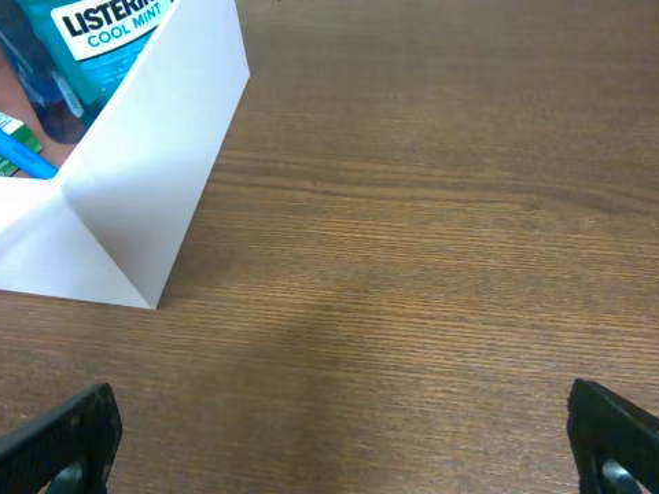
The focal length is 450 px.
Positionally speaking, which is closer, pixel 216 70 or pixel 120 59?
pixel 120 59

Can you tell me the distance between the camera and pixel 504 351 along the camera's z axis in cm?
20.2

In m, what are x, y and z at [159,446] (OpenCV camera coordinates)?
(-0.070, 0.082, 0.183)

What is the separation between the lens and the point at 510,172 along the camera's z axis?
0.866 feet

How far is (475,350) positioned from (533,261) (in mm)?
61

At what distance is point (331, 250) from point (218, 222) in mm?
66

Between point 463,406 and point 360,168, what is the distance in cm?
14.6

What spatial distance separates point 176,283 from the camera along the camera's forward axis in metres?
0.23

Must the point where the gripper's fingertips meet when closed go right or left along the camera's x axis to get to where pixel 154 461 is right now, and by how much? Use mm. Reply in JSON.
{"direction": "left", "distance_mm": 71}

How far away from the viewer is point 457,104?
30.0cm

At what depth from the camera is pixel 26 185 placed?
0.476 feet

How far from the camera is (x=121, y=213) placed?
0.593ft

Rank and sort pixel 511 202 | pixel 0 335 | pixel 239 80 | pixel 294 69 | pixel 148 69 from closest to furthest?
pixel 148 69 < pixel 0 335 < pixel 511 202 < pixel 239 80 < pixel 294 69

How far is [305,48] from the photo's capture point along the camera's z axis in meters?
0.34

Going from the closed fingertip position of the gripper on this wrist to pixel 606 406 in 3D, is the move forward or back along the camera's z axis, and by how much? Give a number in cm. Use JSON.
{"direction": "back", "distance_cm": 1.9}

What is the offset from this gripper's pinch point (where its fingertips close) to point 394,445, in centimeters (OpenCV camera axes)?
(2.6, 4.6, 8.6)

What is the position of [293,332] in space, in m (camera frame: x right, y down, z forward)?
(-0.017, 0.040, 0.210)

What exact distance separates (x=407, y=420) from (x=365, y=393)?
2.0 centimetres

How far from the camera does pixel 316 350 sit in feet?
0.67

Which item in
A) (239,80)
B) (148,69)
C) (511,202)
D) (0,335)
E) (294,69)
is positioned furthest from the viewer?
(294,69)

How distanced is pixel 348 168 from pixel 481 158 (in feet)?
0.27

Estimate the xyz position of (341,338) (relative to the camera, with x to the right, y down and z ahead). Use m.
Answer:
(0.006, 0.042, 0.208)

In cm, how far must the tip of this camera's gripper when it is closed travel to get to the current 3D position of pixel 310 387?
10.5

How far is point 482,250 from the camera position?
0.764 ft

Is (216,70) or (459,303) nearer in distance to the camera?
(459,303)

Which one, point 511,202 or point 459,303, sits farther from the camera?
point 511,202

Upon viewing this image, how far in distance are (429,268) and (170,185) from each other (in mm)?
136
